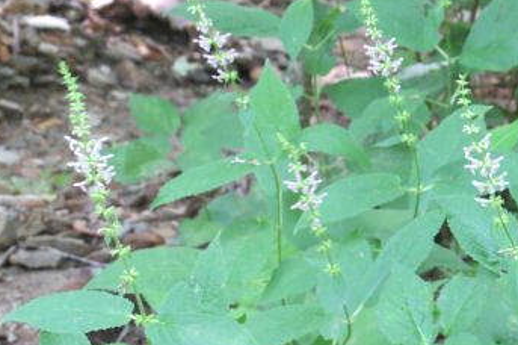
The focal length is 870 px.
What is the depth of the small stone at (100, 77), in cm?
534.4
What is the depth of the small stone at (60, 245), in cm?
367.6
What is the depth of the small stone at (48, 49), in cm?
541.4
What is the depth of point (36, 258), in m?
3.57
